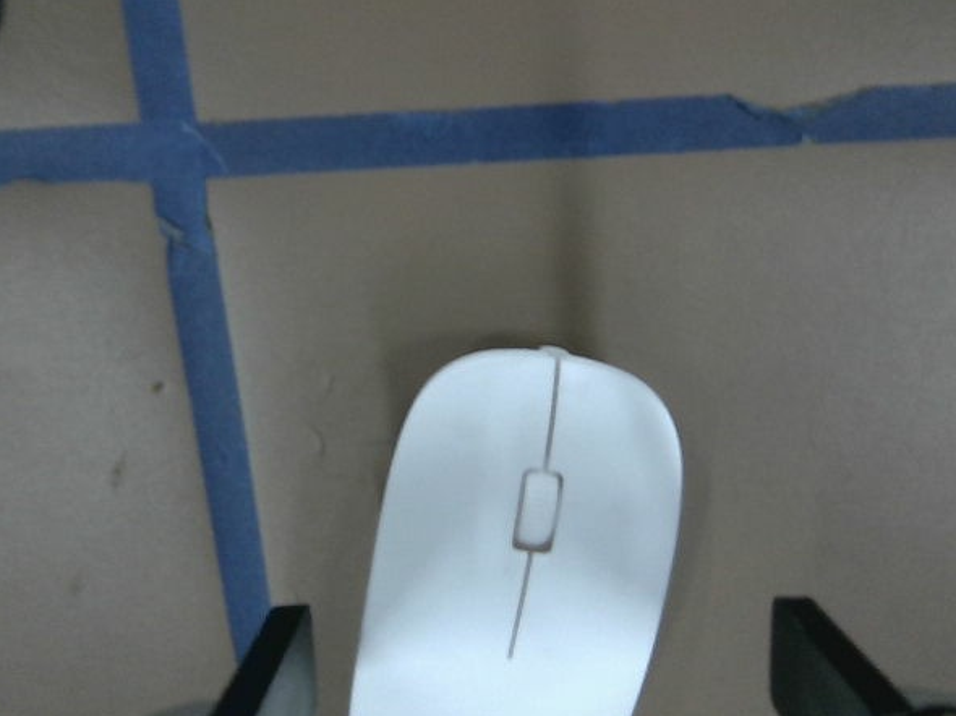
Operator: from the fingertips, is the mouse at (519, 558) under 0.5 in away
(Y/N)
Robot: N
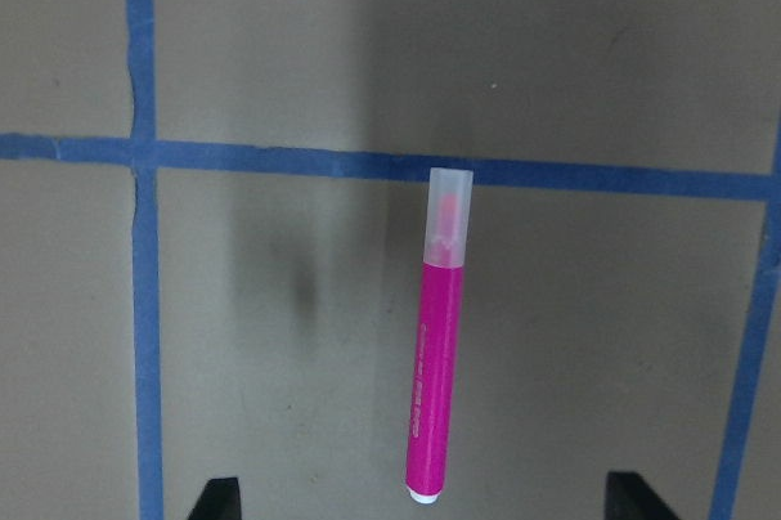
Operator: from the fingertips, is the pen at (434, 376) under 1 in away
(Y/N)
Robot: N
